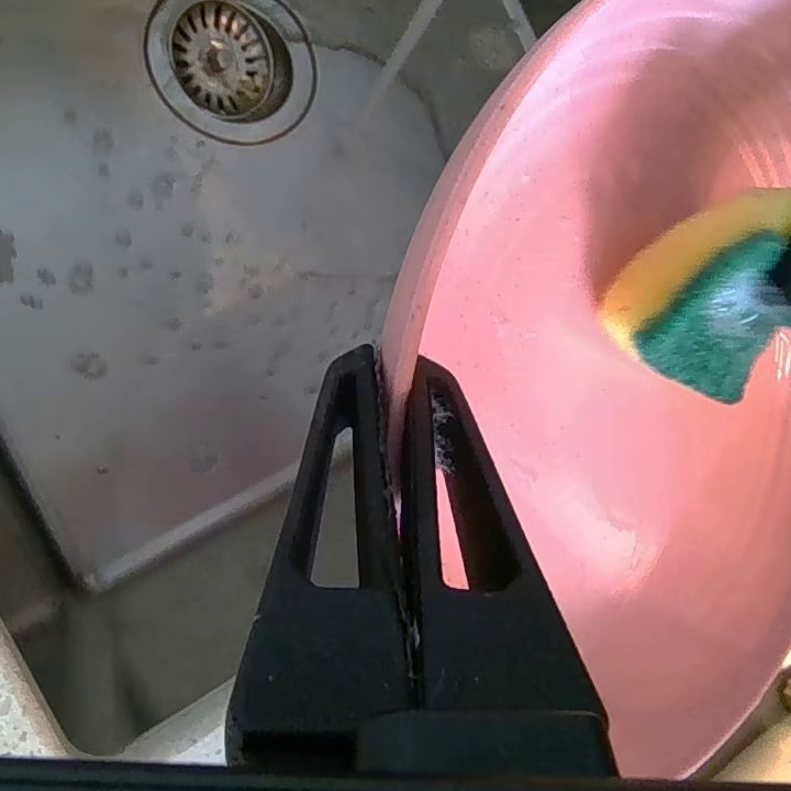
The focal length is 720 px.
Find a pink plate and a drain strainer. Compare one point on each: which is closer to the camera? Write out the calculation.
Pink plate: at (702, 512), depth ≈ 21.3 cm
Drain strainer: at (229, 56), depth ≈ 45.2 cm
Comparison: 21.3 < 45.2
Answer: pink plate
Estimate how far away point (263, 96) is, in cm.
45.7
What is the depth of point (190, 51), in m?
0.443
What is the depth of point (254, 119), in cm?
45.3
